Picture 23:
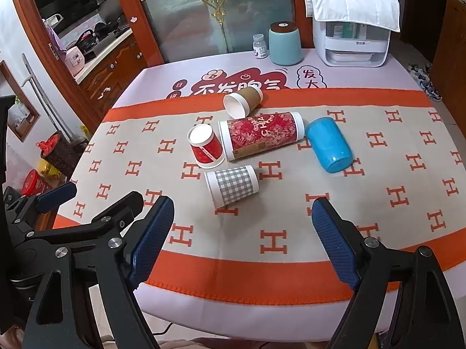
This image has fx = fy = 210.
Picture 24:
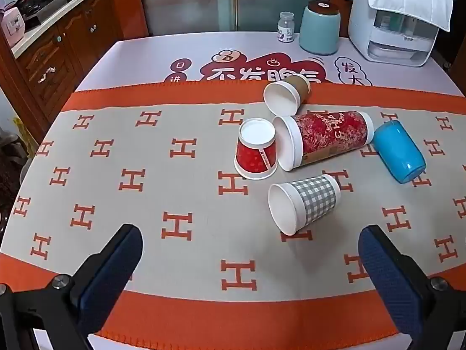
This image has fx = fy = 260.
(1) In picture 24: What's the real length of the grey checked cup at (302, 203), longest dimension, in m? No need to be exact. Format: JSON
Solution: {"value_m": 0.10}
